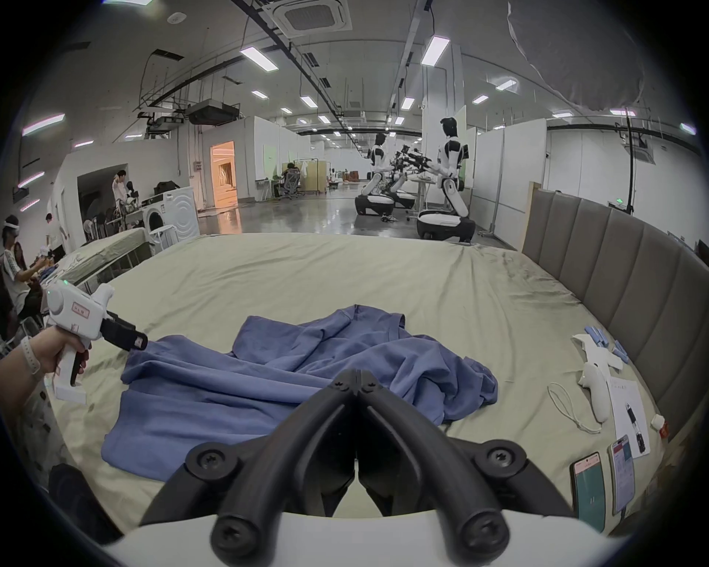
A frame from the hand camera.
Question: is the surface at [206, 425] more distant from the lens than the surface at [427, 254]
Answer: No.

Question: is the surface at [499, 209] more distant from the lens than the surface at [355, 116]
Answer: No.

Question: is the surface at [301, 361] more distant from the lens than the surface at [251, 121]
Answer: No.

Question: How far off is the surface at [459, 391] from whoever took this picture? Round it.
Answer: 24 centimetres.

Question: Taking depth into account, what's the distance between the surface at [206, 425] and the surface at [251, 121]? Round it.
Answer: 804 centimetres.

